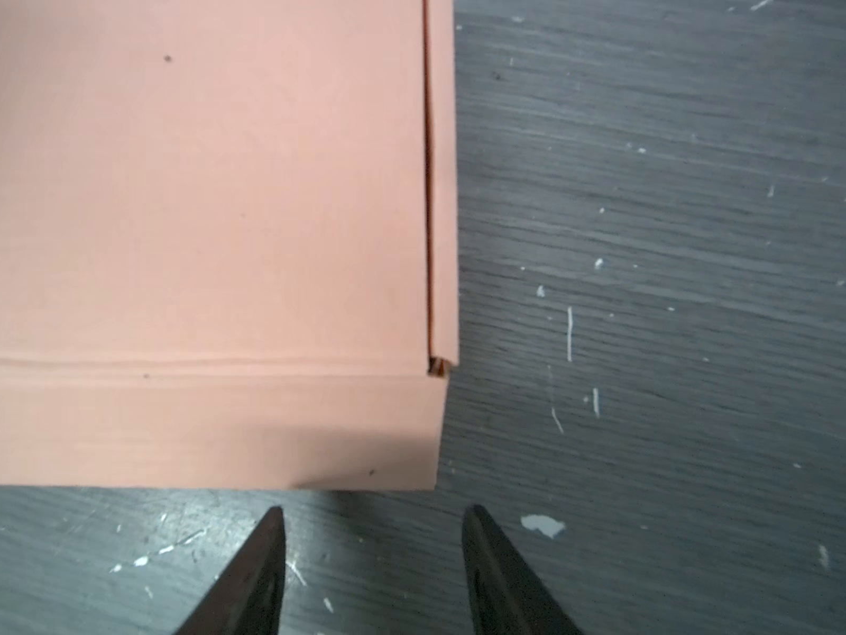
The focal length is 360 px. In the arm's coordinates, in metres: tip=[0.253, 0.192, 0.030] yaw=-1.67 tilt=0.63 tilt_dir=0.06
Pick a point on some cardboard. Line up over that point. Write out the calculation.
Cardboard: pixel (175, 307)
Spot straight below the gripper: (379, 499)
Error right in the picture ≈ -0.043 m
Error up in the picture ≈ 0.051 m
Picture right, in the arm's axes = (cos(yaw), sin(yaw)) = (cos(-1.67), sin(-1.67)) = (-0.099, -0.995)
Picture up, in the arm's axes = (-sin(yaw), cos(yaw)) = (0.995, -0.099)
Move = error right * picture right + error up * picture up = -0.043 * (-0.099, -0.995) + 0.051 * (0.995, -0.099) = (0.055, 0.038) m
New position = tip + move = (0.253, 0.192) + (0.055, 0.038) = (0.308, 0.230) m
Length of the move = sqrt(0.055^2 + 0.038^2) = 0.067 m
Lined up before the move (within 0.02 m)? 0.067 >= 0.02, so no
